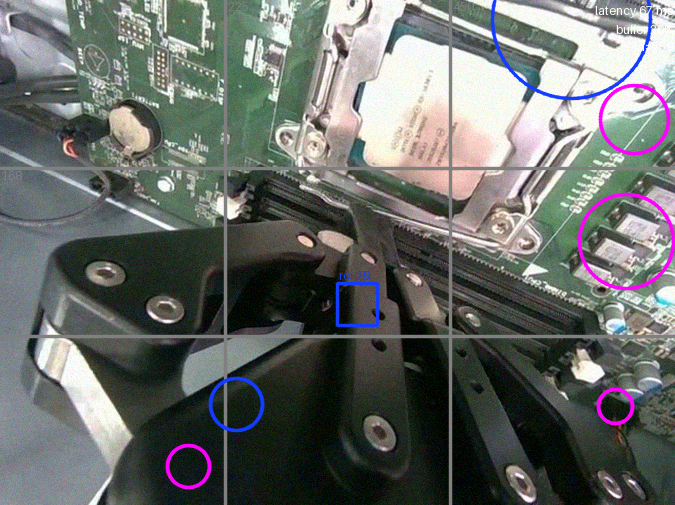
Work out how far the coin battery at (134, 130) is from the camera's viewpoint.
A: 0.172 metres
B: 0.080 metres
A
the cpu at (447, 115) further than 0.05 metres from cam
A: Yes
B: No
A
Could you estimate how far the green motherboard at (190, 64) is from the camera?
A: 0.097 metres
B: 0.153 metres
B
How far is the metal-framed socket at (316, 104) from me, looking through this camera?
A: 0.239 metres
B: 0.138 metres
B
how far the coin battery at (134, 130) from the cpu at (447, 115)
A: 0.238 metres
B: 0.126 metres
B
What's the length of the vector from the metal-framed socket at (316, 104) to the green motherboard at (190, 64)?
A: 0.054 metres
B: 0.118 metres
A
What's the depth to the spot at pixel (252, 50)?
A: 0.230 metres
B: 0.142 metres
B
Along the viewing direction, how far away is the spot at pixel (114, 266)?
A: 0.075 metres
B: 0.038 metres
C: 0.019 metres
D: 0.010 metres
A
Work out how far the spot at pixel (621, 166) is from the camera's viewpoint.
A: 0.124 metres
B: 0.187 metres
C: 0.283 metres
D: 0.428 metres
A
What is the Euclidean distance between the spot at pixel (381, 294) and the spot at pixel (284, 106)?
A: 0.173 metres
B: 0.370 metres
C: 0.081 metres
C
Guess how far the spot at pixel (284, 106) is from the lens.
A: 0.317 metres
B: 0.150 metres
B
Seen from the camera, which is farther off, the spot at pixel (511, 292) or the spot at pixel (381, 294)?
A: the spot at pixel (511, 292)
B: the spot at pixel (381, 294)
A
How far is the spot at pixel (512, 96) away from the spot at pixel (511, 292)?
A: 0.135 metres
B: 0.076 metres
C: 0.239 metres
B
